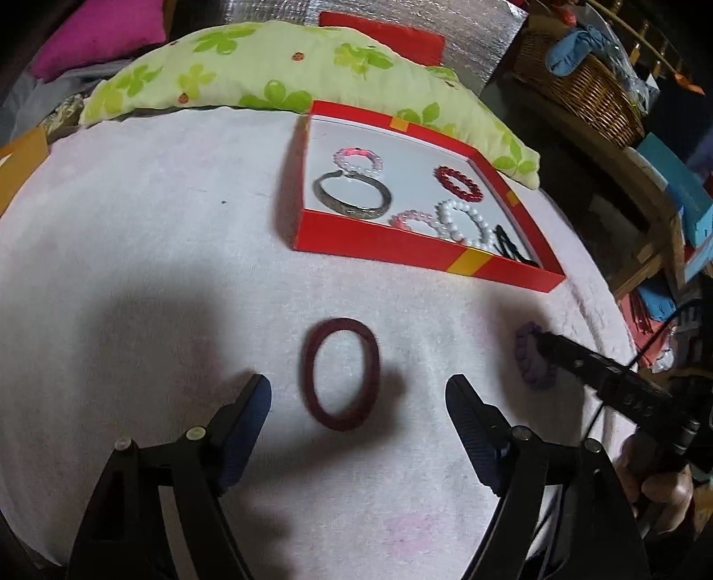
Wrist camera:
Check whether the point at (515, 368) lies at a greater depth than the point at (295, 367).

yes

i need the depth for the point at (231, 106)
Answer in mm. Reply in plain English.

289mm from the camera.

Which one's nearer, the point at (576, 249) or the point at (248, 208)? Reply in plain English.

Should be the point at (248, 208).

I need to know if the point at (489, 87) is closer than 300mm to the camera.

no

